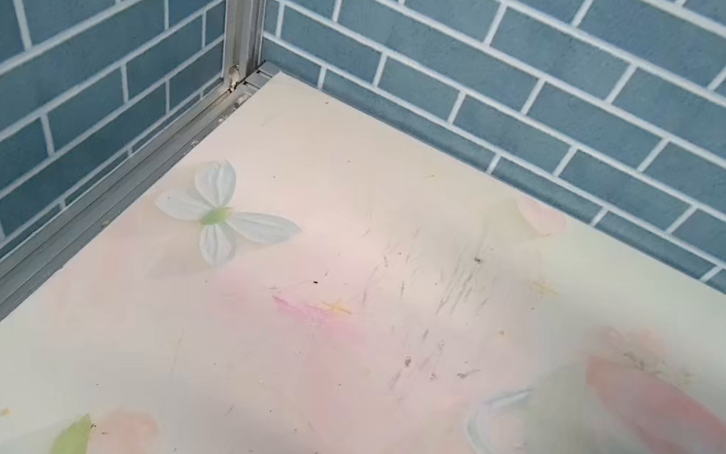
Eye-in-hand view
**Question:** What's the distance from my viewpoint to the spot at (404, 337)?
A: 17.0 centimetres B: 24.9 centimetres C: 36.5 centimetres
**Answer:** C: 36.5 centimetres

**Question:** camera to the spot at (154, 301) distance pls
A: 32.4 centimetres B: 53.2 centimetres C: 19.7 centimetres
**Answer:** A: 32.4 centimetres

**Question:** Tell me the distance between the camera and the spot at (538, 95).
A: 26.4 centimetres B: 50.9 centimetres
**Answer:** B: 50.9 centimetres

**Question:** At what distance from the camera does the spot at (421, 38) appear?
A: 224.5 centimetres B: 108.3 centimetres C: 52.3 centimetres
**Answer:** C: 52.3 centimetres

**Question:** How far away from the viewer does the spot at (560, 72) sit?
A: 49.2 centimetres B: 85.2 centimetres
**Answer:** A: 49.2 centimetres

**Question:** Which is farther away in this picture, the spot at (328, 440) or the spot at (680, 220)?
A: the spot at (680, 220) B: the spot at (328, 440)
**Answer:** A: the spot at (680, 220)

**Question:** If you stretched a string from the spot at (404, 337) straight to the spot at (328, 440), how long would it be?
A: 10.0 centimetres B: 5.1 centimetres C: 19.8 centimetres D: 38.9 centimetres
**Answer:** A: 10.0 centimetres

